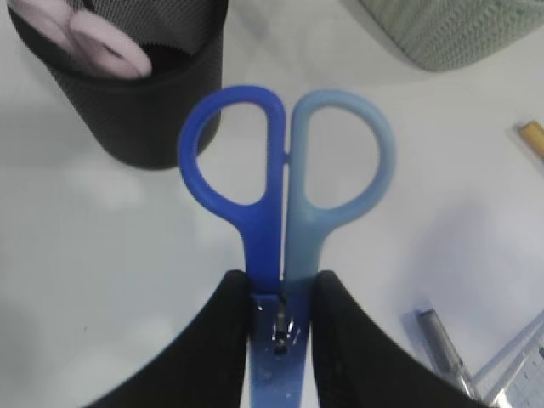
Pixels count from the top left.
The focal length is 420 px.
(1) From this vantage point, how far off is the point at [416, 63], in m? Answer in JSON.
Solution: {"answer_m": 0.300}
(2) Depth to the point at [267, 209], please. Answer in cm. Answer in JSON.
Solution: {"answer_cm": 10.1}
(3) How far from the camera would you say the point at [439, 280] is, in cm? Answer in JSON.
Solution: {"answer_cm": 26.1}
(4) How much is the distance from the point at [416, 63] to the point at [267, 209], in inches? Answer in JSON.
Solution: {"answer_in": 9.6}
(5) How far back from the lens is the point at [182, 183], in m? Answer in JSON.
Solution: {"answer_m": 0.255}
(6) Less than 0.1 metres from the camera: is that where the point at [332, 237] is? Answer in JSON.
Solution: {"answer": false}
